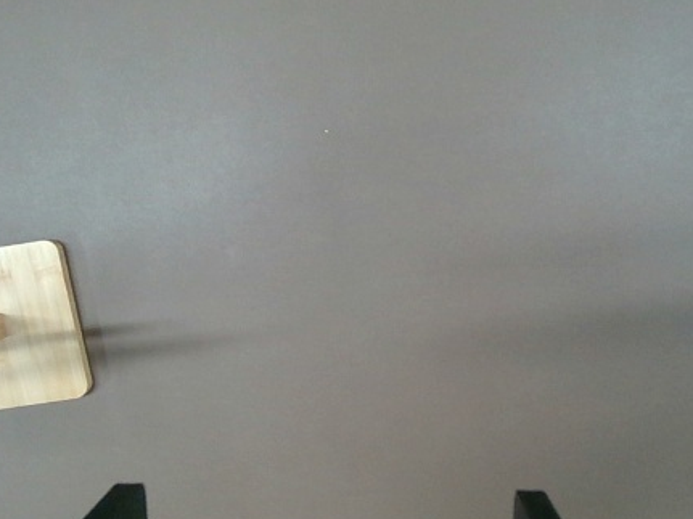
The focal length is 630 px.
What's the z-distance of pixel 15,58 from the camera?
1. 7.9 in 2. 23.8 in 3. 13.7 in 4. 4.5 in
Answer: 2. 23.8 in
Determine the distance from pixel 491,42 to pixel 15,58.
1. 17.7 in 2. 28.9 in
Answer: 1. 17.7 in
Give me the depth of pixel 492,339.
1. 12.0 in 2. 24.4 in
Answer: 2. 24.4 in
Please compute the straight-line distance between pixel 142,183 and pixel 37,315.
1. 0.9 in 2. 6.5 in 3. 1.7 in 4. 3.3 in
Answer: 2. 6.5 in
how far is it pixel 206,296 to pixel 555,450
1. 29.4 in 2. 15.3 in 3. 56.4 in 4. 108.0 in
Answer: 2. 15.3 in
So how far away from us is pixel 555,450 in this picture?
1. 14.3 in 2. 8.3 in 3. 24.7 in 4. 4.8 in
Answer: 3. 24.7 in
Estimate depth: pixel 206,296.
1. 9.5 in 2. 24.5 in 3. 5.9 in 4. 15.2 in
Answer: 2. 24.5 in
